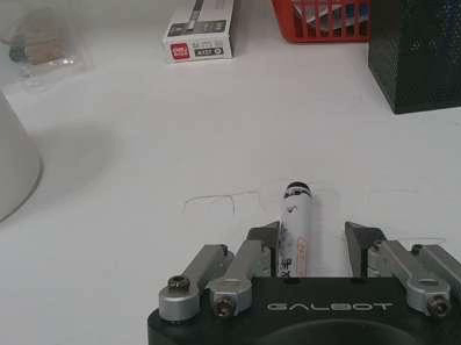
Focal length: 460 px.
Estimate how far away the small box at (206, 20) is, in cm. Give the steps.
Real size ≈ 5.8 cm
Edges: (170, 20), (231, 20)
Apparent size = 231 − 170 = 61 px
Depth = focal length × real size / apparent size = 460 × 5.8 / 61 = 43.7 cm
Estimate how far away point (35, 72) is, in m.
0.391
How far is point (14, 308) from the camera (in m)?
0.210
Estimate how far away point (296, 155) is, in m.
0.284
